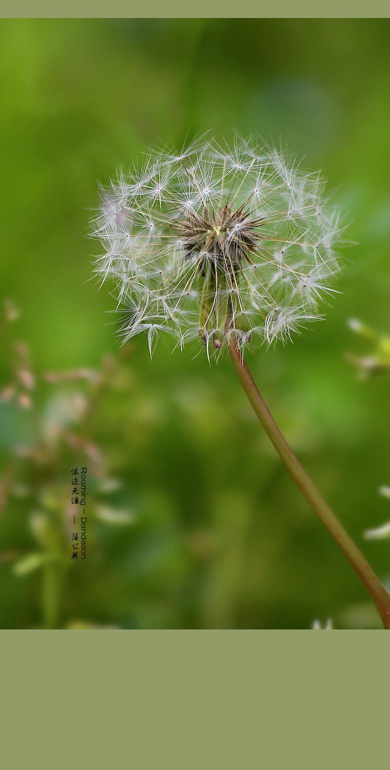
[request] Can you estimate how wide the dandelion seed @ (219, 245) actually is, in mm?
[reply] approx. 44 millimetres
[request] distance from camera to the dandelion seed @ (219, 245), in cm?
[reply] approx. 17.4 centimetres
